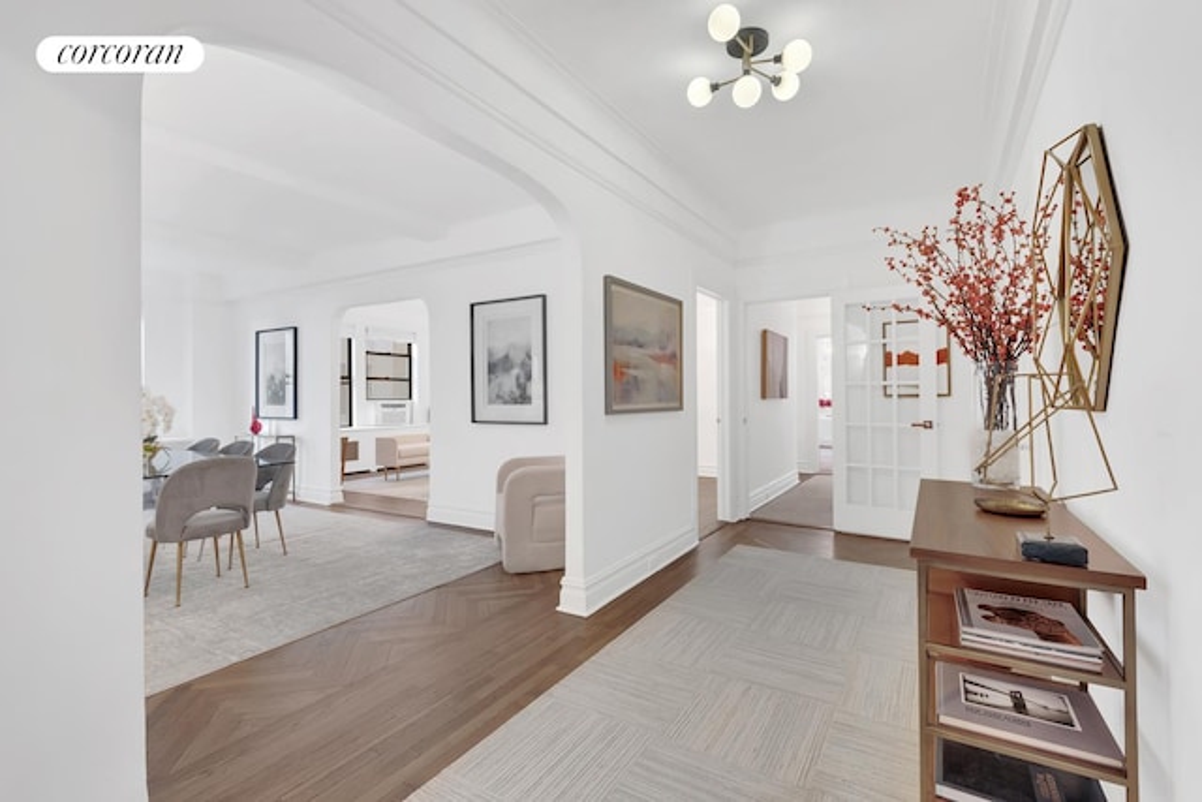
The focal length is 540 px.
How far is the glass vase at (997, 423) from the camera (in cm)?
166.9
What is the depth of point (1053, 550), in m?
1.04
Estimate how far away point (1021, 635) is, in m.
1.18
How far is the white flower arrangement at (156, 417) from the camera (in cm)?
395.3
